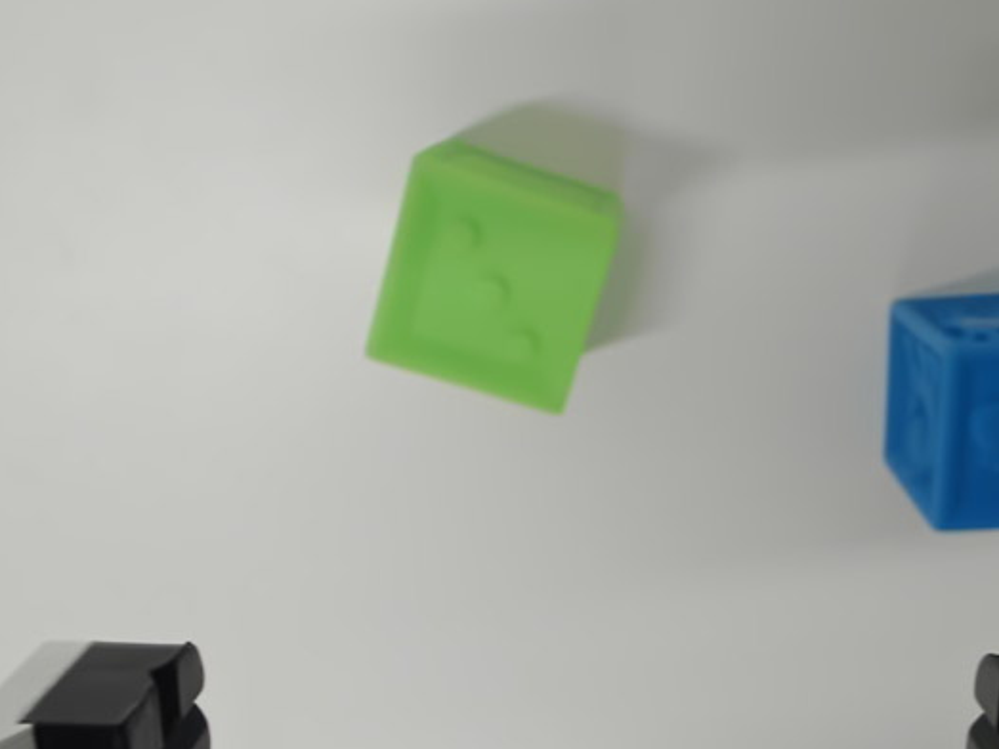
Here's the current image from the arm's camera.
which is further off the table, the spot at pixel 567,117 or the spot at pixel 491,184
The spot at pixel 491,184.
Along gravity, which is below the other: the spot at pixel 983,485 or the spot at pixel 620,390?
The spot at pixel 620,390.
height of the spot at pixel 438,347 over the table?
0.054 m.
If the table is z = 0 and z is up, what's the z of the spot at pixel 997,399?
0.050 m.
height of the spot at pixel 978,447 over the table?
0.051 m.
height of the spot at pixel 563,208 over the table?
0.054 m.
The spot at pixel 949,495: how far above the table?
0.051 m.
